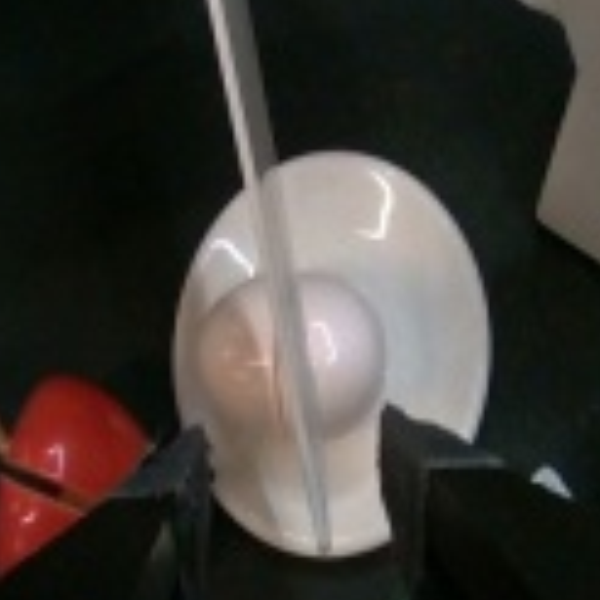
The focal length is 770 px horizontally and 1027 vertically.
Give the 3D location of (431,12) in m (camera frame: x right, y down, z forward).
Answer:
(0.046, -0.076, 0.279)

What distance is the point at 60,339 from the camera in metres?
0.264

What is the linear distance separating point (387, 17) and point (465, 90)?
1.41 inches

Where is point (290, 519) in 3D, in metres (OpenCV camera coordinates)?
(-0.003, 0.050, 0.228)

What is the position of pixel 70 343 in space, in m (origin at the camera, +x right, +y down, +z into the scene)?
(-0.080, 0.012, 0.263)

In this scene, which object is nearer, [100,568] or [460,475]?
[100,568]

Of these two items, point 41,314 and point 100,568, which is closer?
point 100,568

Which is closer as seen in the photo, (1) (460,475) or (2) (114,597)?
(2) (114,597)

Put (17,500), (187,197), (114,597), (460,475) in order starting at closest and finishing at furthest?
(114,597), (460,475), (17,500), (187,197)

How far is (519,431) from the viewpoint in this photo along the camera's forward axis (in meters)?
0.234

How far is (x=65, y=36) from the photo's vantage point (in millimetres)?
302

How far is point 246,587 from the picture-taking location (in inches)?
9.18

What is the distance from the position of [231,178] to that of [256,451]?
7.9cm

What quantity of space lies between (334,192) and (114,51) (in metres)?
0.101

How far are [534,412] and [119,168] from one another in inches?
6.18

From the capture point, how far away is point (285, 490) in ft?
0.757

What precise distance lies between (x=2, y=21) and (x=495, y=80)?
0.636ft

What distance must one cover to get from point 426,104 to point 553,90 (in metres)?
0.041

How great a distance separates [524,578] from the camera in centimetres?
8.8

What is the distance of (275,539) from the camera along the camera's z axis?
22.8 centimetres

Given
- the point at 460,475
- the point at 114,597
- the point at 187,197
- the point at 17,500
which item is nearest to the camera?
the point at 114,597

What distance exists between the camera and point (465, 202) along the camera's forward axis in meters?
0.257

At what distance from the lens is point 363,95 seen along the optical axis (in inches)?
10.77
